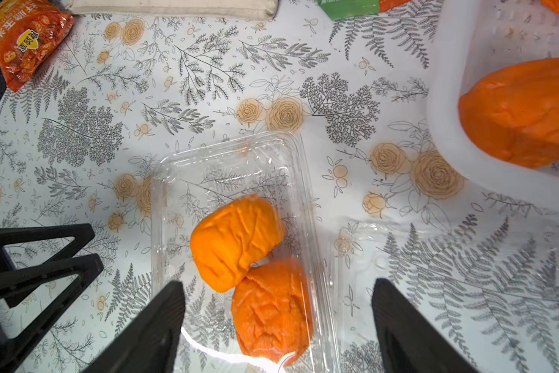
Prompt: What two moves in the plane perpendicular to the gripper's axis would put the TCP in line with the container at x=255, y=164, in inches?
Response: It's 0.9in left and 1.8in down in the gripper's frame.

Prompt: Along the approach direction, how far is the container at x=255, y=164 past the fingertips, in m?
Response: 0.168m.

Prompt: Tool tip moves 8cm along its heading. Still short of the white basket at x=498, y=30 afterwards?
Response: yes

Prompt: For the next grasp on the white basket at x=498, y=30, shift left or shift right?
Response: Hmm, right.

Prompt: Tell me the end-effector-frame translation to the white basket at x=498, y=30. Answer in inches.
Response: Shift 7.6in right, 2.9in up and 7.2in forward.

